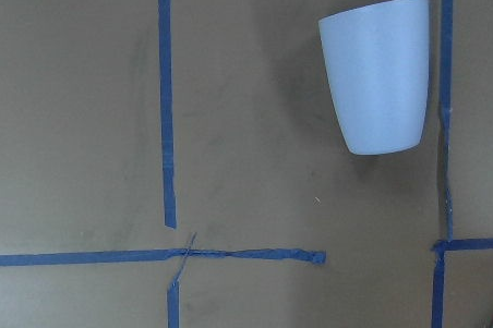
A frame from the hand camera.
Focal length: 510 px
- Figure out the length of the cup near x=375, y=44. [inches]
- Around 4.2 inches, longest side.
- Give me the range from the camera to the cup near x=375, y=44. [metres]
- About 0.359 metres.
